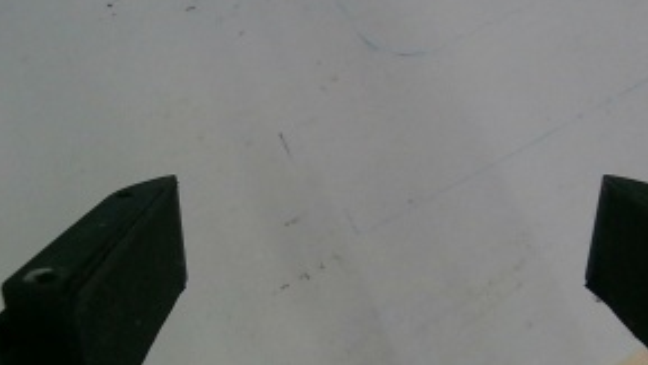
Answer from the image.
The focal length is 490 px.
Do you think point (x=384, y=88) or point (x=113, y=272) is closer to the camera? point (x=113, y=272)
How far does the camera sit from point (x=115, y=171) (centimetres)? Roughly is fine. 24 cm
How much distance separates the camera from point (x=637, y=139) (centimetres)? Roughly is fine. 27 cm
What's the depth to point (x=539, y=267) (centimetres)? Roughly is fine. 26 cm
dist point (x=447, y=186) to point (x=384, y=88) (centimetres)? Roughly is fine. 6 cm
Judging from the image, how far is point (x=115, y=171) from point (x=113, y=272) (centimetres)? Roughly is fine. 19 cm
